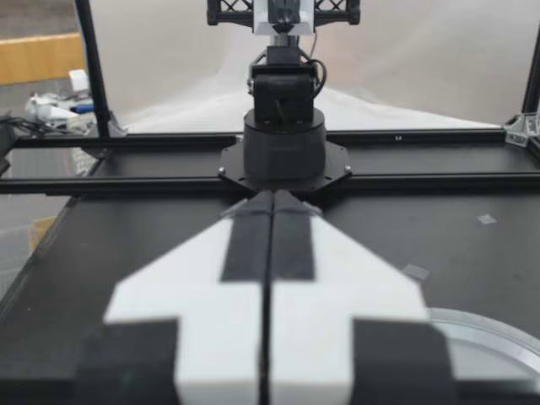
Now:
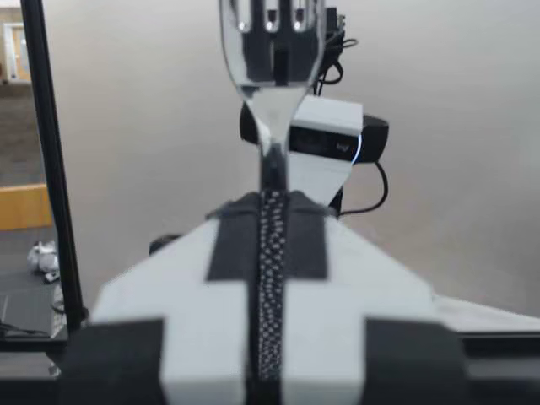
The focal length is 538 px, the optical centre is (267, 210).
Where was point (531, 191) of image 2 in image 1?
[478, 15]
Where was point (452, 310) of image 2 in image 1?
[409, 118]
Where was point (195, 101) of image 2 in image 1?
out of view
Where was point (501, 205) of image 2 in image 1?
[453, 28]
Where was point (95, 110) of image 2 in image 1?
out of view
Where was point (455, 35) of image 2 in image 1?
out of view
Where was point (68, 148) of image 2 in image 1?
out of view
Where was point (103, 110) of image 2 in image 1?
out of view
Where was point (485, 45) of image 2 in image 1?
out of view
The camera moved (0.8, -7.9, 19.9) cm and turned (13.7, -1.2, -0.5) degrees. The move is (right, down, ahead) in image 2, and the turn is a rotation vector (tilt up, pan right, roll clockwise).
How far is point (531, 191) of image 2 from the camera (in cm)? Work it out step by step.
In image 1: (478, 15)
Lens distortion: small
With the camera's turn undone = (478, 15) rotated by (-13.7, 1.2, 0.5) degrees = (480, 152)
Parallax in x = 480 - 531 = -51 px
Pixels from centre = 480 - 267 = 213 px
Depth = (focal length * move right - pixels from centre * move ahead) / parallax = (538 * 0.8 - 213 * 19.9) / (-51) = (430.4 - 4238.7) / (-51) = -3808.3 / (-51) = 74.7 cm
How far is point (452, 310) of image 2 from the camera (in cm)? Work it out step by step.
In image 1: (409, 118)
Lens distortion: small
With the camera's turn undone = (409, 118) rotated by (-13.7, 1.2, 0.5) degrees = (420, 249)
Parallax in y = 249 - 310 = -61 px
Pixels from centre = 249 - 210 = 39 px
Depth = (focal length * move down - pixels from centre * move ahead) / parallax = (538 * (-7.9) - 39 * 19.9) / (-61) = (-4250.2 - 776.1) / (-61) = -5026.3 / (-61) = 82.4 cm
